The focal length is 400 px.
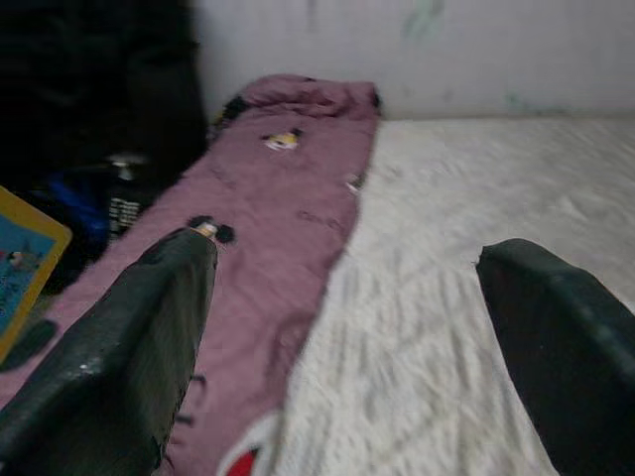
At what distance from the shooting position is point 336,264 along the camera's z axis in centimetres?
67.7

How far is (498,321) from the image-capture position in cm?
9.4

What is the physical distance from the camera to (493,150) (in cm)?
102.2

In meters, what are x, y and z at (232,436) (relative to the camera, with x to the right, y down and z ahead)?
(-0.086, 0.203, 0.404)

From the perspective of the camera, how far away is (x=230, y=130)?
1.213 m

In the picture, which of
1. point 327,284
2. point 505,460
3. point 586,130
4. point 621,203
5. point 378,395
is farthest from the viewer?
point 586,130

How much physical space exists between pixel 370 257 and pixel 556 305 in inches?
24.35

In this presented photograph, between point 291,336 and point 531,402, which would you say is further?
point 291,336

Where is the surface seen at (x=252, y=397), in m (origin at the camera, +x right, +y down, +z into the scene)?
(-0.071, 0.176, 0.436)

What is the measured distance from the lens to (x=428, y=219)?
774mm

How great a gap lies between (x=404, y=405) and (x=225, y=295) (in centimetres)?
28.9

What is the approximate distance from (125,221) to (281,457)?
89.8 centimetres

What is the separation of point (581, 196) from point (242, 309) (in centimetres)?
69.8

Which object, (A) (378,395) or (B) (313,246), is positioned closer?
(A) (378,395)

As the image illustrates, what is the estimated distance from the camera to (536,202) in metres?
0.797

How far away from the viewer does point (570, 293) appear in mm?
71

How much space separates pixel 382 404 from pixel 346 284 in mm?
212

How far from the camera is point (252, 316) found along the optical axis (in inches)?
21.24

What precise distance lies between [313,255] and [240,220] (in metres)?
0.193

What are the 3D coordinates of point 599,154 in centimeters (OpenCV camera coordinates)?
(66.5, -18.9, 95.6)

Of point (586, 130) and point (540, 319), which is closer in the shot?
point (540, 319)

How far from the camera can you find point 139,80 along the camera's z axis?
3.397 feet

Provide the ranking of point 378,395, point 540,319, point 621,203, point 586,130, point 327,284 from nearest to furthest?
point 540,319
point 378,395
point 327,284
point 621,203
point 586,130
